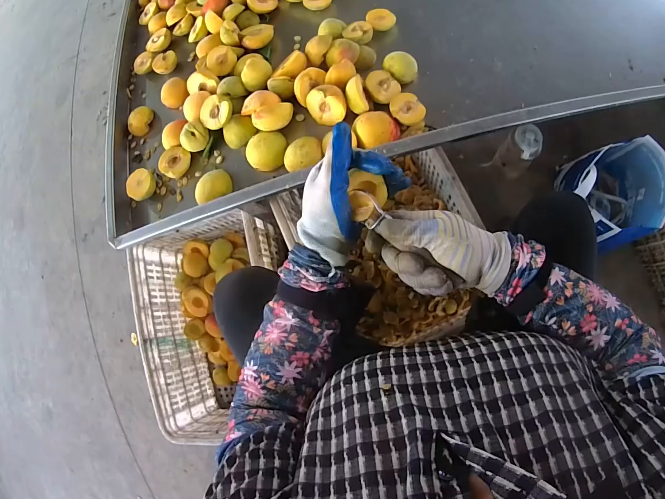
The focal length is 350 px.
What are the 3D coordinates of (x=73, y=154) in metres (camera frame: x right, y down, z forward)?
(-1.320, -0.474, 1.398)

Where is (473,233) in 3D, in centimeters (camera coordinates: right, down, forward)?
(13.9, -1.5, 32.8)

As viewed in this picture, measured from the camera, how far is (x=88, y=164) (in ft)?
4.423

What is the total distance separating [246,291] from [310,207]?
18.0 cm

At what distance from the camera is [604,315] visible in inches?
11.18

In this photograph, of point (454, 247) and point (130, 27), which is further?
point (130, 27)

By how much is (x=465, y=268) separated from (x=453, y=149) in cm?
72.4

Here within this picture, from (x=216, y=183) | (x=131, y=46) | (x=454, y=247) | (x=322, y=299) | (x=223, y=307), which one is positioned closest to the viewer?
(x=454, y=247)

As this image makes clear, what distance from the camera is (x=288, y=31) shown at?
65.6 cm

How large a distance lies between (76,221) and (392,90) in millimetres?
1491

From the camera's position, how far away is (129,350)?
1101 mm

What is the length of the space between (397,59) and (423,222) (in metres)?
0.350

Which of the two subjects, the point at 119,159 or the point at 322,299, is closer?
the point at 322,299

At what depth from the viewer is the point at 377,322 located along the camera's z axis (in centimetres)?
77.5

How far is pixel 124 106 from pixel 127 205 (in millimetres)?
258

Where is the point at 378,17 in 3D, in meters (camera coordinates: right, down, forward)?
(0.087, -0.435, 0.558)

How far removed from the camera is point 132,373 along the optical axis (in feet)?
3.557

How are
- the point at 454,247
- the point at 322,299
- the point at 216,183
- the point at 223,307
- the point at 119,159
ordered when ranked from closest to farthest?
the point at 454,247 → the point at 322,299 → the point at 223,307 → the point at 216,183 → the point at 119,159

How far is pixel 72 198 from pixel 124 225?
1.100 meters

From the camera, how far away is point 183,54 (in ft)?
2.284

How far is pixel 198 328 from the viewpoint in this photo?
962 mm

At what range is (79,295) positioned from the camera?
4.028ft

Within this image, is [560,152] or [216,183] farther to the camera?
[560,152]
